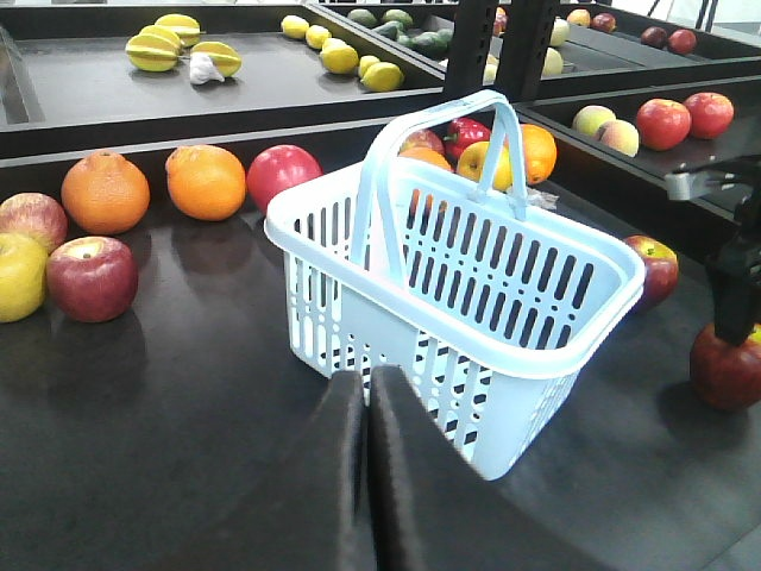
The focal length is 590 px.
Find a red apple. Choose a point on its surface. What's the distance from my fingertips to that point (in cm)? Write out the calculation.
Where the fingertips would meet: at (370, 411), depth ≈ 12.0 cm
Red apple: at (664, 121), depth ≈ 108.3 cm
Ahead = object depth - fingertip depth = 108.3 - 12.0 = 96.3 cm
Right of the fingertips ≈ 53.9 cm
Down from the fingertips ≈ -29.3 cm
Total distance = √(ahead² + right² + down²) = √(96.3² + 53.9² + (-29.3)²) = 114.2 cm
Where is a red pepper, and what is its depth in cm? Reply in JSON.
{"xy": [466, 131], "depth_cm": 93.9}
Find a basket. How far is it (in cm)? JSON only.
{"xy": [429, 273], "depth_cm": 64.3}
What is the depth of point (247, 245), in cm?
70.9
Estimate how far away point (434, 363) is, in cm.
40.9
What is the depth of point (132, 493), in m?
0.422
